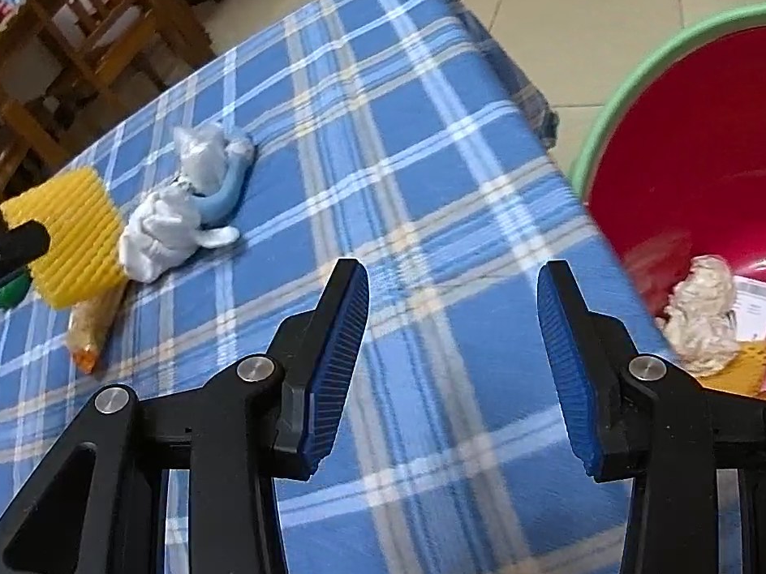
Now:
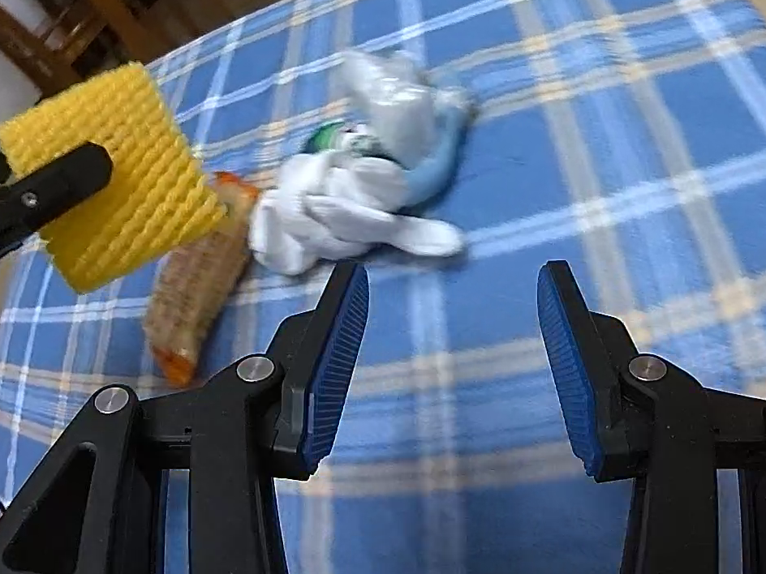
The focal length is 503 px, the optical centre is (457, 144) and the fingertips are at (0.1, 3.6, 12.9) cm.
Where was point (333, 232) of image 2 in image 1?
[160, 242]
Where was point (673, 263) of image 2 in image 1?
[364, 222]
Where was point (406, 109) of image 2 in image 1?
[198, 157]
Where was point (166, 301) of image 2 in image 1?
[78, 318]
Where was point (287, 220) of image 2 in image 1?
[135, 240]
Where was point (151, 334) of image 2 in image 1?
[71, 348]
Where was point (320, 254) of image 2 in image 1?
[164, 263]
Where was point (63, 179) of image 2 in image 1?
[19, 244]
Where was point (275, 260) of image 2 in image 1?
[136, 272]
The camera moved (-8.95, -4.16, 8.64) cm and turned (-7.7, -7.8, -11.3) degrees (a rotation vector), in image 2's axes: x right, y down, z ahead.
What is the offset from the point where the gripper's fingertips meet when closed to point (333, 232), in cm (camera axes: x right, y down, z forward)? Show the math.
In image 1: (160, 242)
Lens distortion: significant, but it mostly cancels in the depth
Corrected for the turn = (160, 242) rotated by (7.7, 7.8, 11.3) degrees = (242, 121)
Disparity in y = 121 - 232 = -111 px
Pixels from centre = 121 - 144 = -23 px
Depth = (focal length * move down - pixels from centre * move ahead) / disparity = (503 * (-4.16) - (-23) * 8.64) / (-111) = (-2092.48 - (-198.72)) / (-111) = -1893.76 / (-111) = 17.1 cm
Right of the camera ≈ -4.3 cm
Down from the camera ≈ 3.1 cm
From the fingertips = (right, down, depth) - fingertips = (-4.3, 3.1, 17.1) - (0.1, 3.6, 12.9) = (-4.4, -0.5, 4.2) cm
Would the fingertips close on that exact spot? no
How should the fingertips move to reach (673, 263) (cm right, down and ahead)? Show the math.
In image 1: (364, 222)
Lens distortion: too large to triangulate
Depth by eye ≈ 15.6 cm
Right of the camera ≈ 7.3 cm
Down from the camera ≈ 4.1 cm
From the fingertips = (right, down, depth) - fingertips = (7.3, 4.1, 15.6) - (0.1, 3.6, 12.9) = (7.2, 0.5, 2.7) cm
Would the fingertips close on that exact spot? no
